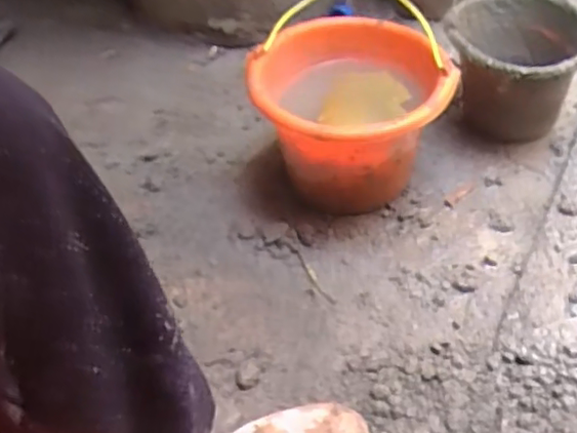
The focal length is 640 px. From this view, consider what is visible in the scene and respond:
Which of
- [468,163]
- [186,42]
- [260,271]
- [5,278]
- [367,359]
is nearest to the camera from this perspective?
[5,278]

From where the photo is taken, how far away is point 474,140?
104.1 cm

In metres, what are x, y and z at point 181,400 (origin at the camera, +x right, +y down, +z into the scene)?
(-0.069, 0.121, 0.438)

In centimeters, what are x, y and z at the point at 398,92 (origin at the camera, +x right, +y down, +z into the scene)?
(16.6, -18.6, 93.8)

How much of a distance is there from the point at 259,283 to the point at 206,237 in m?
0.122

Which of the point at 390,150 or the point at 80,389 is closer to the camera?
the point at 80,389

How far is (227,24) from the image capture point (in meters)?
1.291

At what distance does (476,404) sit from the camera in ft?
2.219

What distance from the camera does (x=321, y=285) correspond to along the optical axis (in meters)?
0.819

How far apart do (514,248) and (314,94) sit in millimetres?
360

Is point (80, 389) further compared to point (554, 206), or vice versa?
point (554, 206)

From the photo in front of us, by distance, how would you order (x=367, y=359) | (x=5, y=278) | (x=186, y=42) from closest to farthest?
(x=5, y=278) → (x=367, y=359) → (x=186, y=42)

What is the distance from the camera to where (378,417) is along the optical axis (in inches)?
26.58

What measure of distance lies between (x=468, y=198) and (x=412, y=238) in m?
0.117

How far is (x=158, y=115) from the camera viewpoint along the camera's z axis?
3.968 feet

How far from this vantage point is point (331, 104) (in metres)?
0.931

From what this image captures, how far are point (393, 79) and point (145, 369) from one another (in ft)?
2.101

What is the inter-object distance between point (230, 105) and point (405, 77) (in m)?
0.358

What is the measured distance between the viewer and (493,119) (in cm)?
99.2

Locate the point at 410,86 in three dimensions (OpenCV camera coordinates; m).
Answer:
(0.186, -0.197, 0.943)

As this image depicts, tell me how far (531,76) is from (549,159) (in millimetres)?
196

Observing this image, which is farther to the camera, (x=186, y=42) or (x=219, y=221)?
(x=186, y=42)

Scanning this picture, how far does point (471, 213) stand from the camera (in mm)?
898
